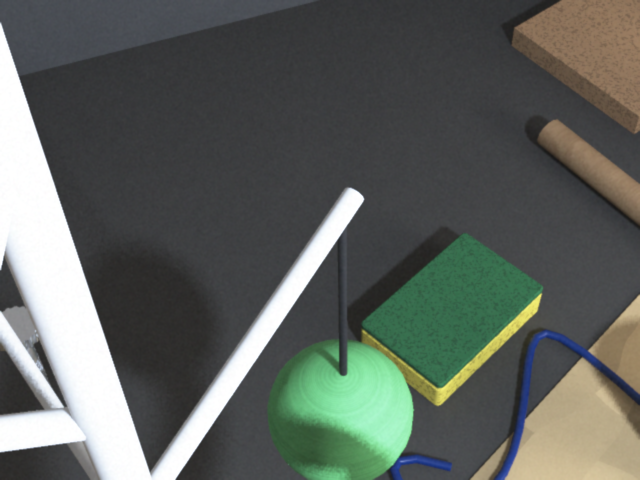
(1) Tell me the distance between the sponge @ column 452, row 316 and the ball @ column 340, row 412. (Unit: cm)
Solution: around 29 cm
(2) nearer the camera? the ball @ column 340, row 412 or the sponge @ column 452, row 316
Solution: the ball
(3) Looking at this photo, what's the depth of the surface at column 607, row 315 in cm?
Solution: around 76 cm
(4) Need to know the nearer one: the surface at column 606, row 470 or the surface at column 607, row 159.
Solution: the surface at column 606, row 470
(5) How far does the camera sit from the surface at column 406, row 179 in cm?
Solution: around 84 cm
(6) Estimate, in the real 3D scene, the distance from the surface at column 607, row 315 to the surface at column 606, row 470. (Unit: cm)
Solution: around 12 cm
